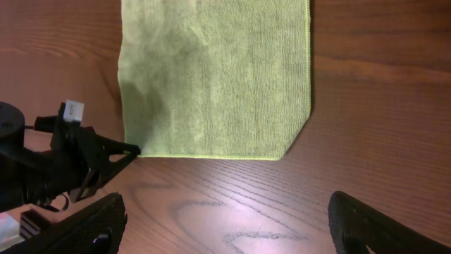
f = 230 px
[request] I'm trying to aim at the cloth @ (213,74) — tell me the sideways and up/down shift.
[reply] 1.5 centimetres to the left; 0.5 centimetres up
[request] How far is it, along the gripper's heading, from the fingertips to the cloth?
[reply] 24.1 centimetres
